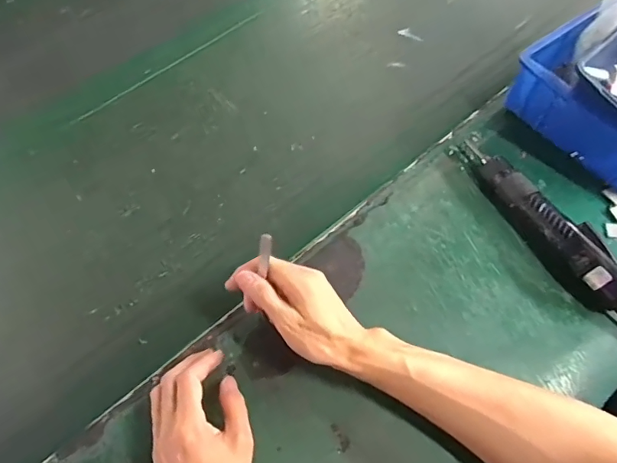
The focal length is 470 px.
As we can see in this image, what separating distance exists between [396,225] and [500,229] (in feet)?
0.377

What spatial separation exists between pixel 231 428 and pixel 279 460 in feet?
0.182

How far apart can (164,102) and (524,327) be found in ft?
1.740

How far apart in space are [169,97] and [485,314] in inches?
19.53

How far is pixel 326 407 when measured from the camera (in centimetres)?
43.7

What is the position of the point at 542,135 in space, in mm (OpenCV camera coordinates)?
(289, -118, 581)

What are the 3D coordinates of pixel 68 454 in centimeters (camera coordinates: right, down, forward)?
(-21.7, 20.1, 42.1)

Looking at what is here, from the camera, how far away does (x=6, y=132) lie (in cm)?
66.3

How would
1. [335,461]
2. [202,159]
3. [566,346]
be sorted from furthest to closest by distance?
[202,159] → [566,346] → [335,461]

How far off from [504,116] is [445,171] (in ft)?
0.394

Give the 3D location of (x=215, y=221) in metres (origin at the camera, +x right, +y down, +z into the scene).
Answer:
(-0.111, -0.012, 0.555)

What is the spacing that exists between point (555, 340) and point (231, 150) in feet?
1.402

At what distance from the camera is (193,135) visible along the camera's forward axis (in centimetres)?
61.7

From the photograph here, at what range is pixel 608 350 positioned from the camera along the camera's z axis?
1.489ft

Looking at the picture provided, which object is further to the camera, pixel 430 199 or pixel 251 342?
pixel 430 199

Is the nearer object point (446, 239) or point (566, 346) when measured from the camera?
point (566, 346)

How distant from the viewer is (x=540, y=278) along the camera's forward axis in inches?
19.62

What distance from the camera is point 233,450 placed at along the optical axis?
37.3cm

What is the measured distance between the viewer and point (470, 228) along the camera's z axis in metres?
0.528

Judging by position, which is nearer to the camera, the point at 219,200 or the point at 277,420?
the point at 277,420

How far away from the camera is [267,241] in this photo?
40.6 centimetres

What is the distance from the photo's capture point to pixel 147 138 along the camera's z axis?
61.4 centimetres

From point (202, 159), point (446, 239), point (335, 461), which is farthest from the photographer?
point (202, 159)
